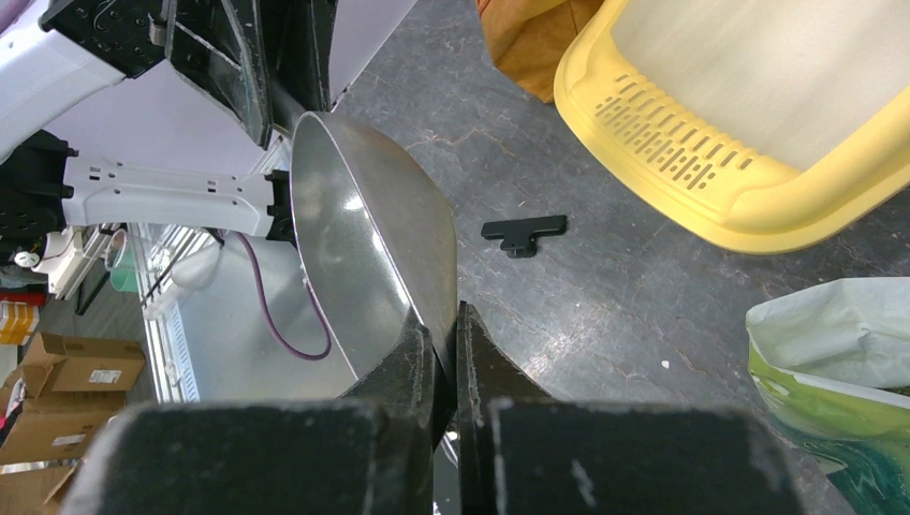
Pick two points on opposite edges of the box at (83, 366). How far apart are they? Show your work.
True span ≈ 29.5 cm
Endpoints: (81, 338), (85, 390)
Span in pixels = √((85 − 81)² + (390 − 338)²) = 52 px
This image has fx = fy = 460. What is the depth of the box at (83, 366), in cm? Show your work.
Depth = focal length × true span ÷ span in pixels = 460 × 29.5 ÷ 52 = 261.0 cm
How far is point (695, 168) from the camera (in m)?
0.35
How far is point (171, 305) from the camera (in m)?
0.94
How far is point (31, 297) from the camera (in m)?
3.51
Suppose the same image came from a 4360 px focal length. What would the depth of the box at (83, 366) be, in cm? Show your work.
Depth = focal length × true span ÷ span in pixels = 4360 × 29.5 ÷ 52 = 2473.5 cm
